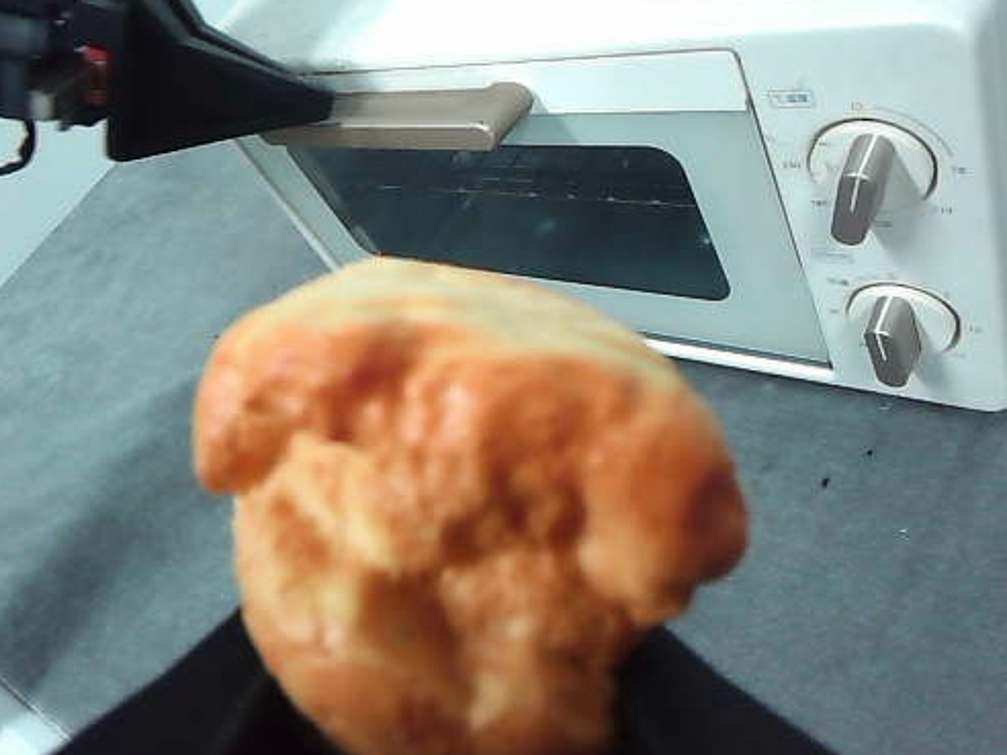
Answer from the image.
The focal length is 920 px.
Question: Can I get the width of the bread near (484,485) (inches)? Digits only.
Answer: 1.8

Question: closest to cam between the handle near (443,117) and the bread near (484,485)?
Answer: bread

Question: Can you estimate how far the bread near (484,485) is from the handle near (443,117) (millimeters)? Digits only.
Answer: 281

